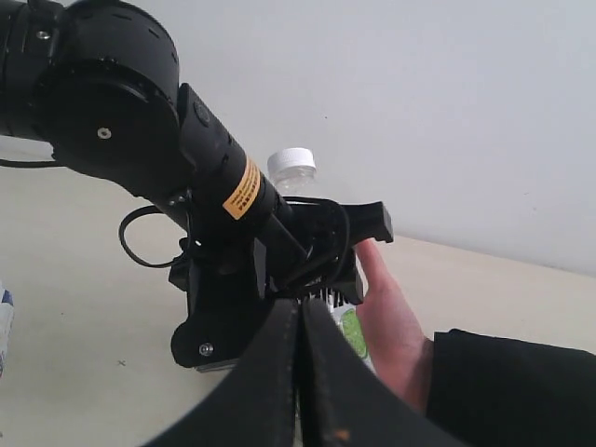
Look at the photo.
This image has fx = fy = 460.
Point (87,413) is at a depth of 392 mm.
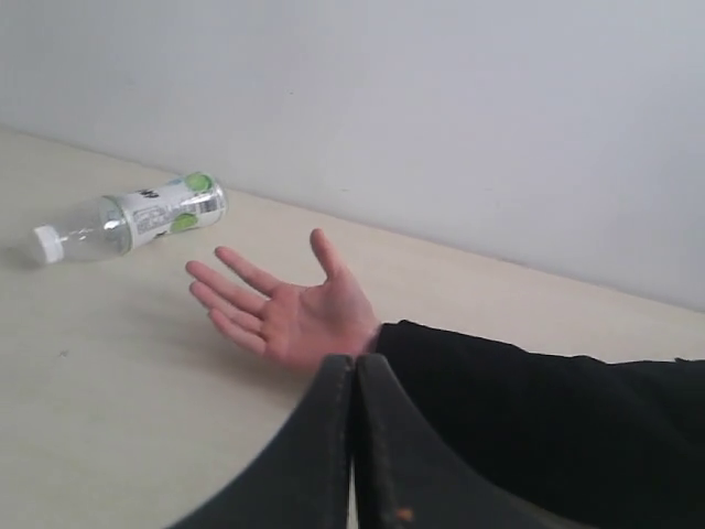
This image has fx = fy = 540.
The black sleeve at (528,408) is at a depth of 377 mm.
